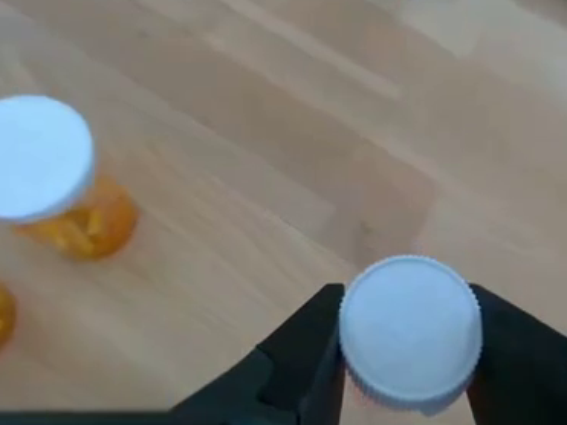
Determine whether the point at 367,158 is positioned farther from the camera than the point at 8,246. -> Yep.
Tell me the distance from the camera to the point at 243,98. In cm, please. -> The point at 243,98 sits 31.2 centimetres from the camera.
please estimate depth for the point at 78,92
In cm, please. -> Looking through the camera, the point at 78,92 is about 26.4 centimetres away.
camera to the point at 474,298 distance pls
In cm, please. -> The depth of the point at 474,298 is 8.7 centimetres.
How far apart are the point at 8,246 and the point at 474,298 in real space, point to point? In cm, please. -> The segment joining the point at 8,246 and the point at 474,298 has a length of 21.3 centimetres.
